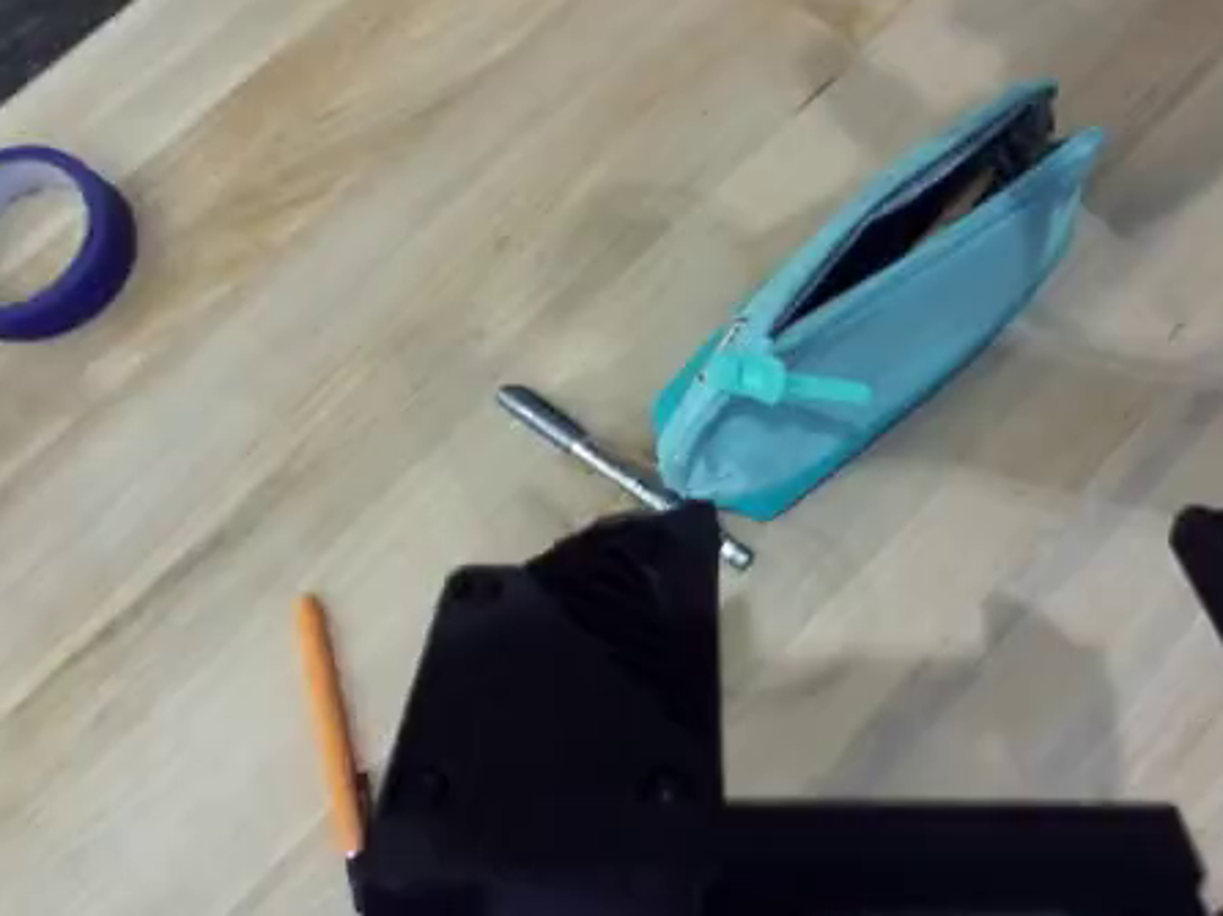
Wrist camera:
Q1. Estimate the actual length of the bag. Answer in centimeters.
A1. 21.9 cm.

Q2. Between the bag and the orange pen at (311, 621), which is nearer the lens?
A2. The bag.

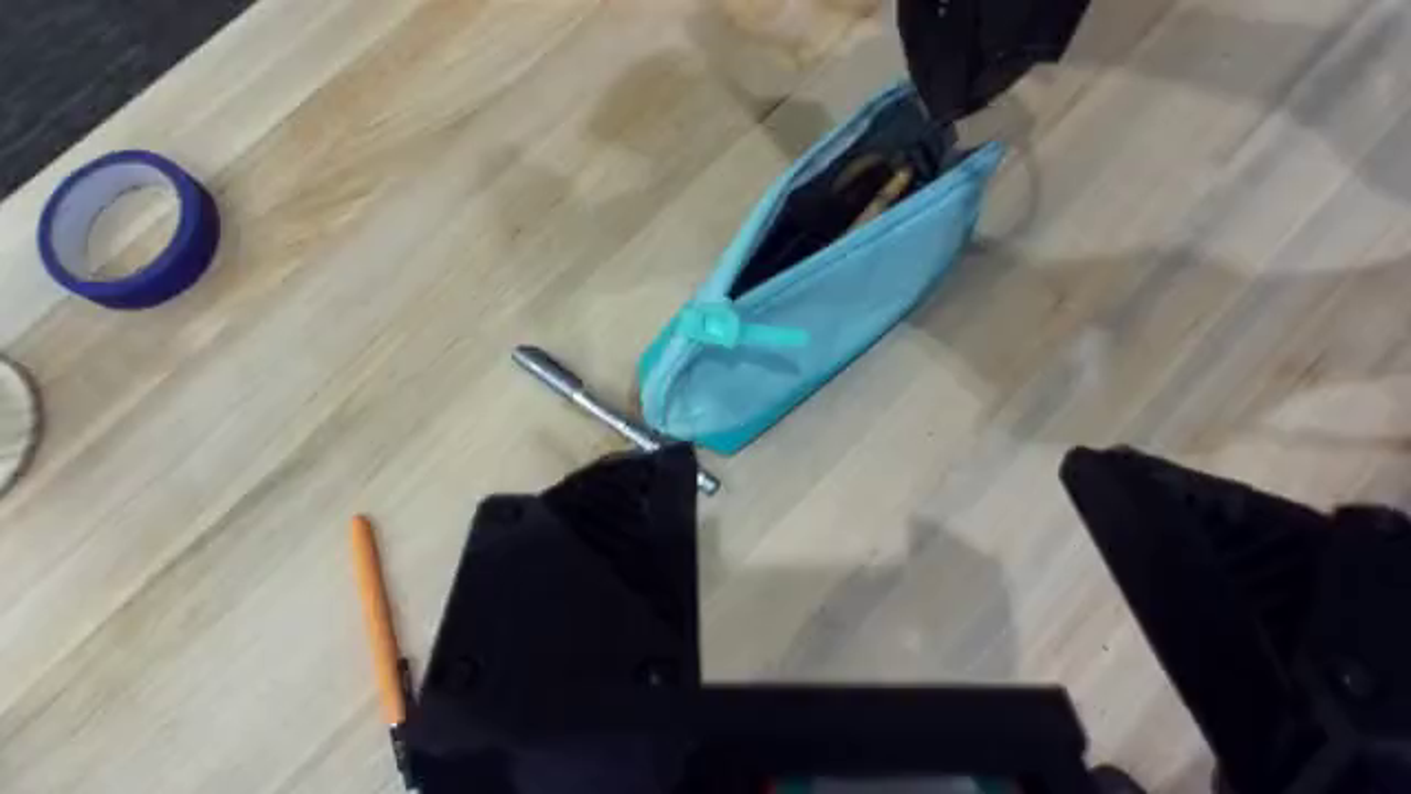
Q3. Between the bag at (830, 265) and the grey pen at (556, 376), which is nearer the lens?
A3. The bag.

